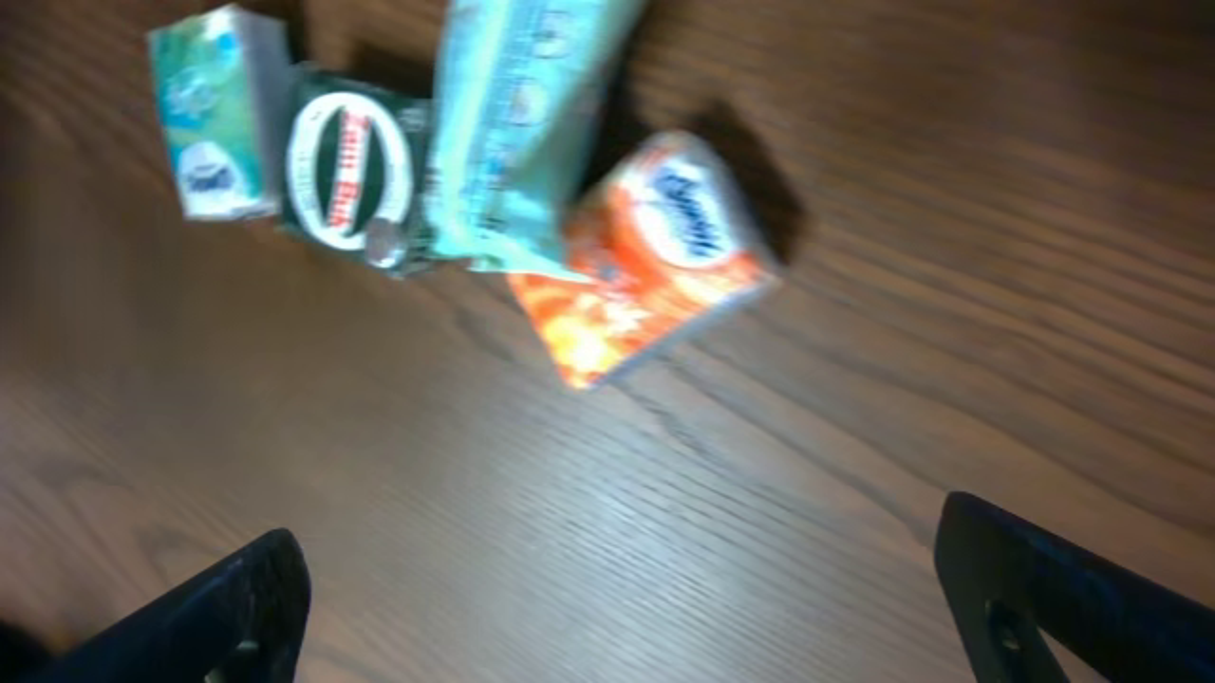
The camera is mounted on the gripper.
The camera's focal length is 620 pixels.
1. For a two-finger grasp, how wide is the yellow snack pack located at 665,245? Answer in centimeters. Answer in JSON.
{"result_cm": 4.8}
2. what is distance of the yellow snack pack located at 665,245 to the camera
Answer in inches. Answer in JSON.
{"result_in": 6.9}
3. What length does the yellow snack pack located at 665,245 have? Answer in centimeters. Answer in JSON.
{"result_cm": 7.6}
